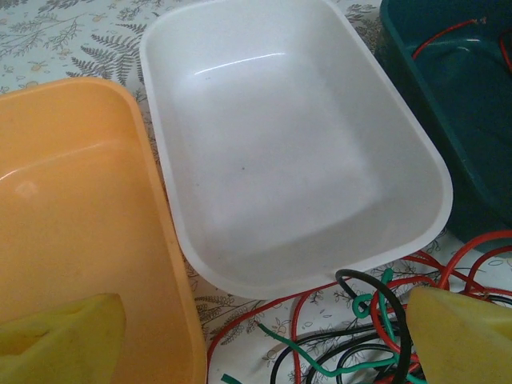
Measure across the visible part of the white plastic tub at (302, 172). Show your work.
Physical span ≈ 16.1 cm
Opposite edges: (162, 169), (407, 108)
Apparent span = √((407 − 162)² + (169 − 108)²) = 252 px
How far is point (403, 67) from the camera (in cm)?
23.0
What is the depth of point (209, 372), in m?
0.196
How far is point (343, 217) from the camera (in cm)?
23.9
